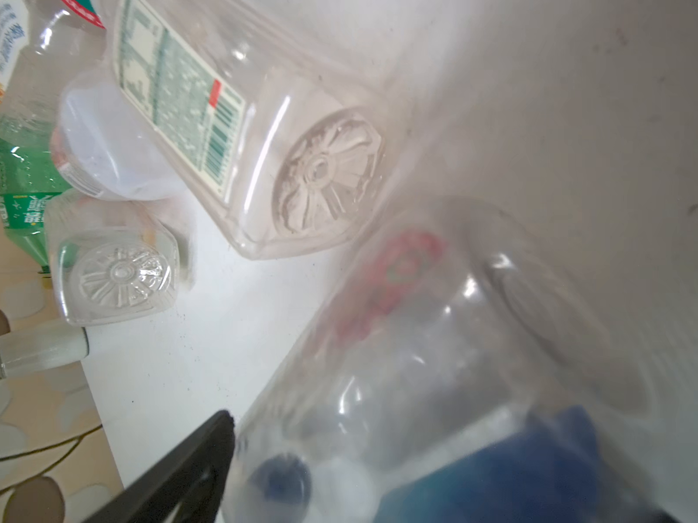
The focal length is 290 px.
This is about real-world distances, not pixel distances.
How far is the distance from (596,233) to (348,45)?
0.354 feet

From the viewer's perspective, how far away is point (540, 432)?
8.0 cm

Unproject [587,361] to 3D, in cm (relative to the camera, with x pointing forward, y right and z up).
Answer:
(8.3, 7.4, -2.9)

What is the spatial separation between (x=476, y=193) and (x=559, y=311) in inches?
1.72

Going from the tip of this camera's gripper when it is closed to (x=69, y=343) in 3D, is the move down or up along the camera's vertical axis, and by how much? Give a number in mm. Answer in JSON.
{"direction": "down", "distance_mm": 59}

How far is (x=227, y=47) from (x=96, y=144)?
0.097 metres

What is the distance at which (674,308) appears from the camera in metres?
0.068

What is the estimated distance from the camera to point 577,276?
0.081m

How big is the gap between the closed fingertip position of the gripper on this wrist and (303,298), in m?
0.078

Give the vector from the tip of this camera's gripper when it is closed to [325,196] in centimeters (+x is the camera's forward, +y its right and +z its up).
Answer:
(0.1, -1.7, 6.8)

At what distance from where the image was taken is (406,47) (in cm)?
9.9

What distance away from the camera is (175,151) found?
96mm

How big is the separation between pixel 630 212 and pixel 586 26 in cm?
4.8

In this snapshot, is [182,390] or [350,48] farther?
[182,390]

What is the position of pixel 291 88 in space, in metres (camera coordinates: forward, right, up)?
(0.076, -0.014, 0.041)

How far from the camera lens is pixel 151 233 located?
0.206 meters

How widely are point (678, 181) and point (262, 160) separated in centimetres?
10.4

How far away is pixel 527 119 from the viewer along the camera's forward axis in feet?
0.265

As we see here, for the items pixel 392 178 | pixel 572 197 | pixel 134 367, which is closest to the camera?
pixel 572 197

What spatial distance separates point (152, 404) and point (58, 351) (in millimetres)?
224

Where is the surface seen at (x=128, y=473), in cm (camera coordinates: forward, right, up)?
(46.0, -30.6, -27.8)

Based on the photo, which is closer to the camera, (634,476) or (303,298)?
(634,476)

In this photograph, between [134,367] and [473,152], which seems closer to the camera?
[473,152]

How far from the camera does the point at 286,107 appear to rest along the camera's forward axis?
74 millimetres

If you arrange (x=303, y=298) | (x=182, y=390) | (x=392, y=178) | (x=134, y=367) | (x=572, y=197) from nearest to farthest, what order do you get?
(x=572, y=197) → (x=392, y=178) → (x=303, y=298) → (x=182, y=390) → (x=134, y=367)

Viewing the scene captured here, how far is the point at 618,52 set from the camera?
0.215 ft

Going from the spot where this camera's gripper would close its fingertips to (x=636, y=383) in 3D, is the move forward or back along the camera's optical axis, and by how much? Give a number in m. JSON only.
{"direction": "back", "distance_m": 0.019}
